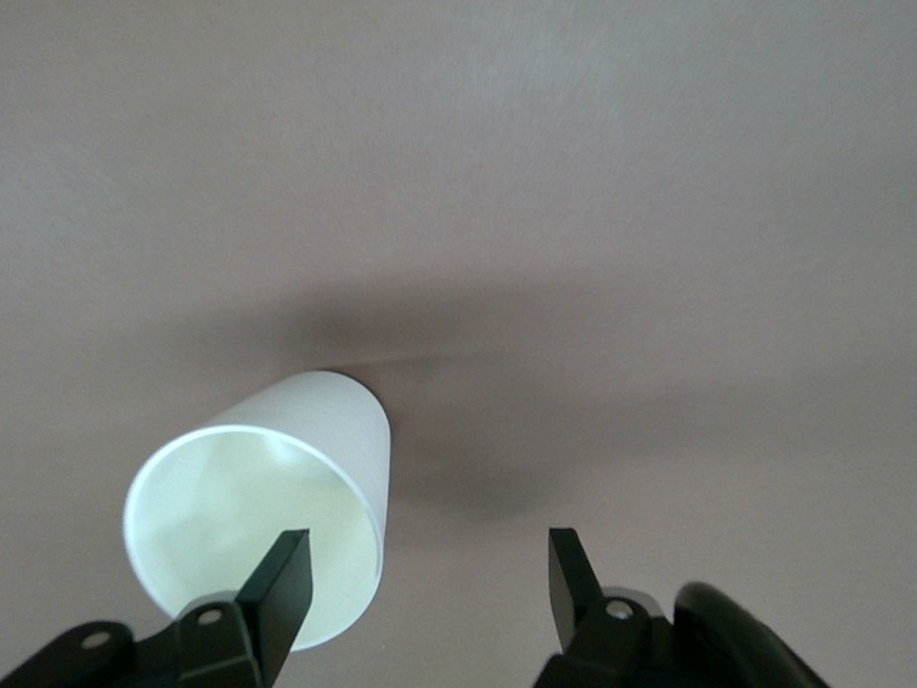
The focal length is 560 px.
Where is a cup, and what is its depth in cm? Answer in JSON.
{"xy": [294, 459], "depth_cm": 24.2}
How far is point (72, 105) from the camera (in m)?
0.21
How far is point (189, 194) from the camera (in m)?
0.22
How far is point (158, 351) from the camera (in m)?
0.23
